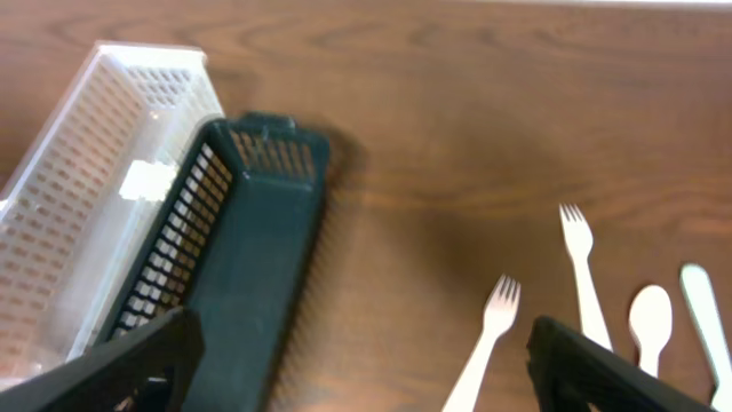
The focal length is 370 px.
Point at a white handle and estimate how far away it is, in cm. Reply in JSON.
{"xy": [463, 395], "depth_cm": 31.9}
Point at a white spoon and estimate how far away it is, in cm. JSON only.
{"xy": [652, 316], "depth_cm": 33.6}
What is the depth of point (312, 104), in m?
0.466
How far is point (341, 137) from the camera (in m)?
0.442
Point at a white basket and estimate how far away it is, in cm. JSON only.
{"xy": [87, 187], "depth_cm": 40.3}
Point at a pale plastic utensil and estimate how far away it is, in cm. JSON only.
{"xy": [501, 307], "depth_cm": 35.0}
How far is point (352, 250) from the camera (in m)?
0.381
